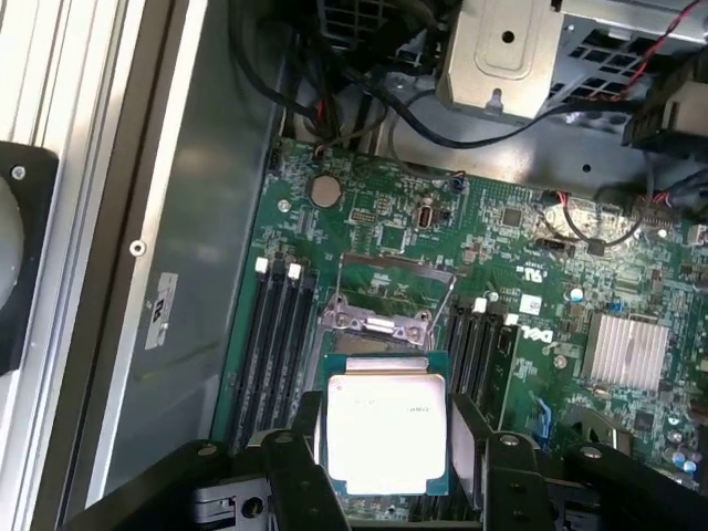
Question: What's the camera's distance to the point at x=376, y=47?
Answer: around 25.0 cm

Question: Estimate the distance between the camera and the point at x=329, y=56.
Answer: around 23.6 cm

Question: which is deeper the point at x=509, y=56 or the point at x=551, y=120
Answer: the point at x=551, y=120

